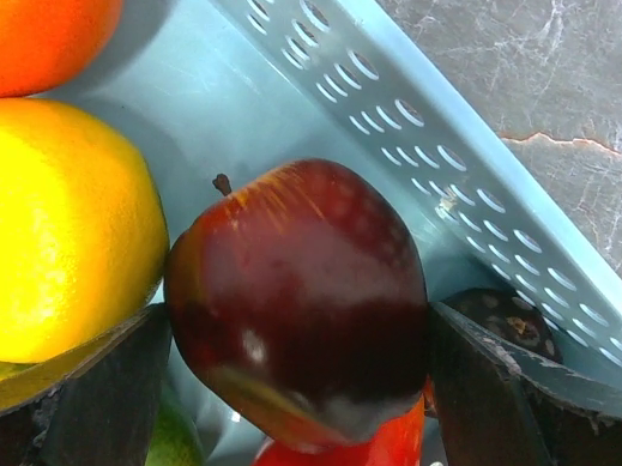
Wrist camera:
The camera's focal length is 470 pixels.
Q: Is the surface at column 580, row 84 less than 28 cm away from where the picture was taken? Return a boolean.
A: True
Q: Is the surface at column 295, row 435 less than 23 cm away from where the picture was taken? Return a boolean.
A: True
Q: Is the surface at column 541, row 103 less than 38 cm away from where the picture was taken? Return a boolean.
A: True
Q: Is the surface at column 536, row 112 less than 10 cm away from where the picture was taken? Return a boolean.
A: False
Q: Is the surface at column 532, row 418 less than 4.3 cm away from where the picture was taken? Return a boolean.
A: False
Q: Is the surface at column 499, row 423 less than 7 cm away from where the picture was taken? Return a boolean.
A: False
